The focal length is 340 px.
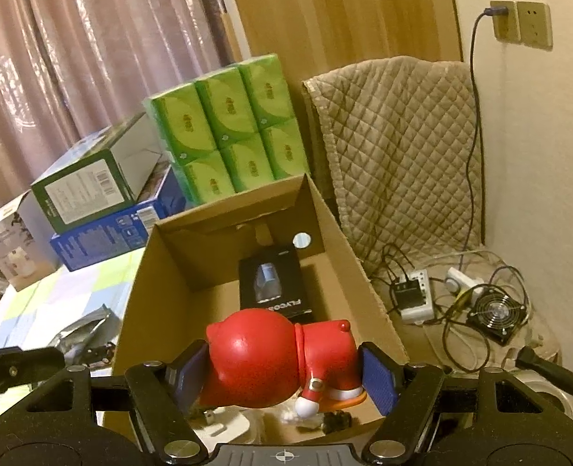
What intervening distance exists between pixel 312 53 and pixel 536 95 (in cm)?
47.4

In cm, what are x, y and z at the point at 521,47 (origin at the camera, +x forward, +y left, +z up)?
(50.4, -45.9, 37.9)

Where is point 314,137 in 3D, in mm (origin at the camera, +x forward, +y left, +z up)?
(736, -60, 206)

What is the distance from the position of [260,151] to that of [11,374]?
58.6 centimetres

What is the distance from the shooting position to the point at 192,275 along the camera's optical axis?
0.489 metres

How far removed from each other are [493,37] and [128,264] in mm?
895

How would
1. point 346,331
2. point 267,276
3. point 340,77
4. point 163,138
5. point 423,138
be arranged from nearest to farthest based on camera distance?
1. point 346,331
2. point 267,276
3. point 163,138
4. point 340,77
5. point 423,138

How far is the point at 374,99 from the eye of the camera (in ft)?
2.324

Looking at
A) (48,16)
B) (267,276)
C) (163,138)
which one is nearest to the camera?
(267,276)

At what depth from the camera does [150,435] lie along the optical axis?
5.7 centimetres

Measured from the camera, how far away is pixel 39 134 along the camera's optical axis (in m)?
1.391

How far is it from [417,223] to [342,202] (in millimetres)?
217

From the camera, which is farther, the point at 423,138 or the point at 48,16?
the point at 48,16

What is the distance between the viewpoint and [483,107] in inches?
28.28

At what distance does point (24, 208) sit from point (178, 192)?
1.214 ft

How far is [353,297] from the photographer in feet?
1.148

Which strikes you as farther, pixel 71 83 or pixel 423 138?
pixel 71 83

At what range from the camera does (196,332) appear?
431mm

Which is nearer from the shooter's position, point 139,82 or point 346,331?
point 346,331

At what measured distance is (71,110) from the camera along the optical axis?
135.9 cm

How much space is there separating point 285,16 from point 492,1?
1.453 ft

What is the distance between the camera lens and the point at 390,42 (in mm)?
691

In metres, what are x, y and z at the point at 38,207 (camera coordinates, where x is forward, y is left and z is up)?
(0.689, 0.595, 0.077)
